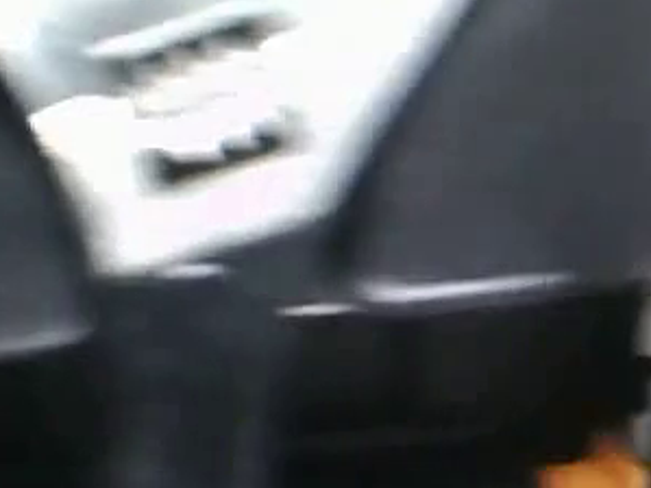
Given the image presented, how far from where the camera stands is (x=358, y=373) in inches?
4.74

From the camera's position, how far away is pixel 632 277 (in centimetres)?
12.2

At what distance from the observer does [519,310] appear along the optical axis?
0.121 m

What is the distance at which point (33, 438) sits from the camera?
0.116 m

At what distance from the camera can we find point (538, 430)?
127 millimetres

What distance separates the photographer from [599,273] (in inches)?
4.75

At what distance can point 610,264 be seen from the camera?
12.0 centimetres

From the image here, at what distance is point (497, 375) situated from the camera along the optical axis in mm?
124

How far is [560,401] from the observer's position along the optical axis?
0.127m
